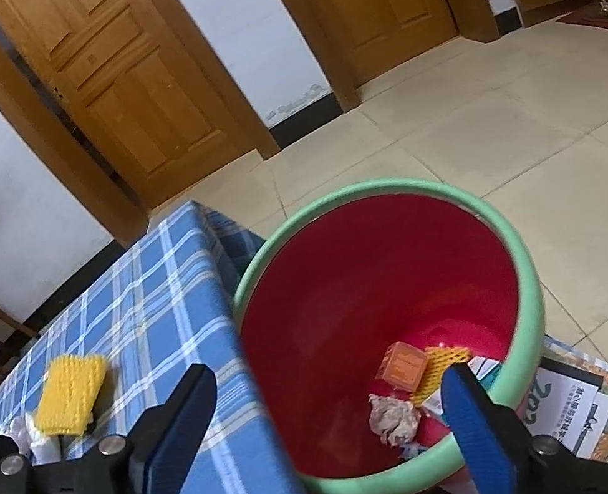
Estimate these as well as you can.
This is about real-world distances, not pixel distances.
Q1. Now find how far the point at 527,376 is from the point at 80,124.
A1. Measured point to point, the point at 80,124 and the point at 527,376 are 7.5 feet apart.

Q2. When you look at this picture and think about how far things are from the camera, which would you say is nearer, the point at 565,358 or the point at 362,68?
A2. Out of the point at 565,358 and the point at 362,68, closest to the camera is the point at 565,358.

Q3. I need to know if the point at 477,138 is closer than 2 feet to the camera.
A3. no

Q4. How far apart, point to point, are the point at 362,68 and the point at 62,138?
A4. Between the point at 362,68 and the point at 62,138, the distance is 5.3 feet.

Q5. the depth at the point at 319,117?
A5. Seen from the camera, the point at 319,117 lies at a depth of 5.8 feet.

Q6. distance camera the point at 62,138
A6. The camera sees the point at 62,138 at a depth of 5.4 feet.

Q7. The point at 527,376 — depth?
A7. The depth at the point at 527,376 is 0.5 feet.

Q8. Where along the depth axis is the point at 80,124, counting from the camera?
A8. In this image, the depth of the point at 80,124 is roughly 5.9 feet.

